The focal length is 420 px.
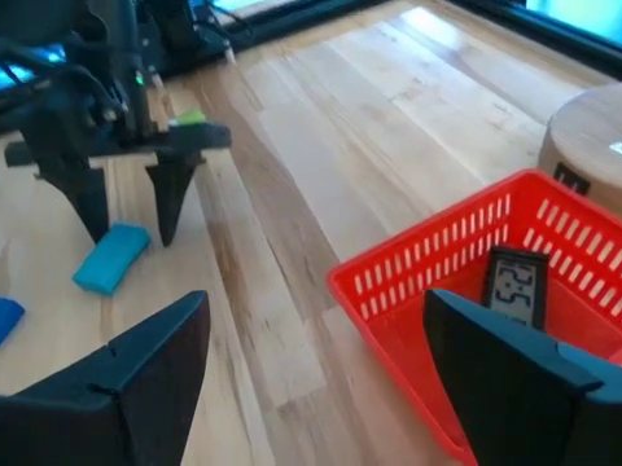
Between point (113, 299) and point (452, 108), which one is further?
point (452, 108)

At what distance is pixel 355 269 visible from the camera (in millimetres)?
240

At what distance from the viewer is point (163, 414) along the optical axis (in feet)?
0.240

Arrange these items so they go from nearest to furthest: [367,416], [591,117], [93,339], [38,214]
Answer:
[367,416], [93,339], [591,117], [38,214]

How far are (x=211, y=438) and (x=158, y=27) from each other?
1.738 feet

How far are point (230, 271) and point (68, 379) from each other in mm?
266

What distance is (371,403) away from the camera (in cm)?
24.0

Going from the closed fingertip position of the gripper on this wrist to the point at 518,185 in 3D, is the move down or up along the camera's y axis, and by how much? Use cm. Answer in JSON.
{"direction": "up", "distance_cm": 4.8}

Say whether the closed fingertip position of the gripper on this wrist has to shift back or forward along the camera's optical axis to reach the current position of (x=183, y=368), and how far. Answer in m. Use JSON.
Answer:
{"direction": "back", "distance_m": 0.027}

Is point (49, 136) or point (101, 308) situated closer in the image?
point (49, 136)

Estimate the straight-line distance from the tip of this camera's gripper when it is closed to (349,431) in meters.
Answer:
0.153

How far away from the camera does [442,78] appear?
0.463 meters

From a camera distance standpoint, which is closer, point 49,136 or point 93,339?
point 49,136

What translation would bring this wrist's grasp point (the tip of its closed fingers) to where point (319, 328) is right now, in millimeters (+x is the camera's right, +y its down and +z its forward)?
(1, 44, 169)

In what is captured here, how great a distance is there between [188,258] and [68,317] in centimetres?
10.4

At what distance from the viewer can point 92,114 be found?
0.880 ft

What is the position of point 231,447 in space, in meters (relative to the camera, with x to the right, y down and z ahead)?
(-0.045, 0.122, 0.235)

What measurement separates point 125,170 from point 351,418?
35.0 centimetres

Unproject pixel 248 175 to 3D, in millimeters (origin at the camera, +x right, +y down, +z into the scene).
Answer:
(-61, -55, 401)

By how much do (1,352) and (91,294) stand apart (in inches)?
2.98

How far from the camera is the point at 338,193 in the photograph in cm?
36.5

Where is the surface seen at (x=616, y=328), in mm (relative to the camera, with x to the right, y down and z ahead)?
(171, 54, 244)

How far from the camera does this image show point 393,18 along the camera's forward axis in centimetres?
58.4

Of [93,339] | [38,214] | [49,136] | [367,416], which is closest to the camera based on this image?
[367,416]

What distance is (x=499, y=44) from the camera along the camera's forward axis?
0.491 meters

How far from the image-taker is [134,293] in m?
0.324

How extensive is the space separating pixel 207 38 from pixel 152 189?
283mm
